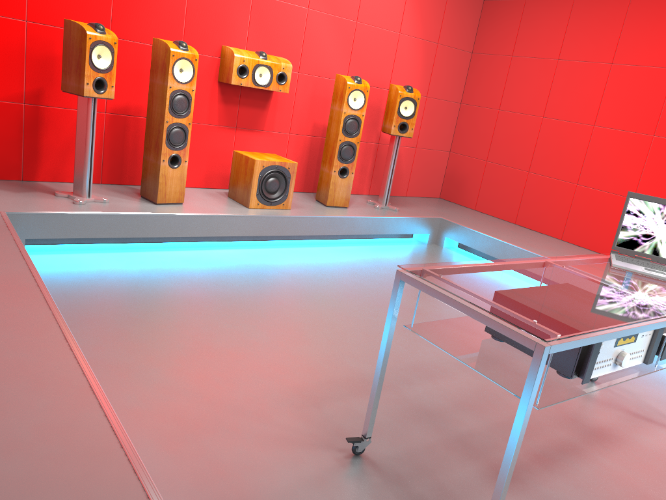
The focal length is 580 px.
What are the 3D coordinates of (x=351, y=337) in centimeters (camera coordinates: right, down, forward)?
(9, 44, 292)

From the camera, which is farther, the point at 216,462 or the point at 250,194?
the point at 250,194

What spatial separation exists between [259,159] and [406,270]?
2553mm

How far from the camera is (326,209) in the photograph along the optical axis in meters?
4.60

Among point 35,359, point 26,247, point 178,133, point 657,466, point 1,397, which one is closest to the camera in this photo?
point 1,397

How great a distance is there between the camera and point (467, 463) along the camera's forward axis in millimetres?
2046

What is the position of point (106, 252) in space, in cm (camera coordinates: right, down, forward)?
(-138, 1, 351)

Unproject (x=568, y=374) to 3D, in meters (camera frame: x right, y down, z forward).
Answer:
(0.69, 0.37, 1.69)

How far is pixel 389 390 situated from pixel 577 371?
0.94 m

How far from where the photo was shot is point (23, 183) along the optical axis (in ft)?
12.3

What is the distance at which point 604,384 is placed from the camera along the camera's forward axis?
1726 millimetres

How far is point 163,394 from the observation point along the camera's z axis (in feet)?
7.02

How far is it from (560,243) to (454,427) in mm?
3154

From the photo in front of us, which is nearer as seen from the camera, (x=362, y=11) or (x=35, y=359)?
(x=35, y=359)

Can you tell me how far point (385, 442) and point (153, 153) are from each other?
2546 millimetres

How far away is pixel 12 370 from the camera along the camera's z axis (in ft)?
5.48

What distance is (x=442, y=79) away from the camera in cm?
569

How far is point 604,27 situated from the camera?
472 centimetres

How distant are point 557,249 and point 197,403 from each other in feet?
11.4

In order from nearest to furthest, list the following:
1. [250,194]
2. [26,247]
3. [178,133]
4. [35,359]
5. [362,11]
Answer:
[35,359]
[26,247]
[178,133]
[250,194]
[362,11]

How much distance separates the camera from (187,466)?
5.84 ft

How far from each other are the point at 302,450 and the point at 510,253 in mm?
3071
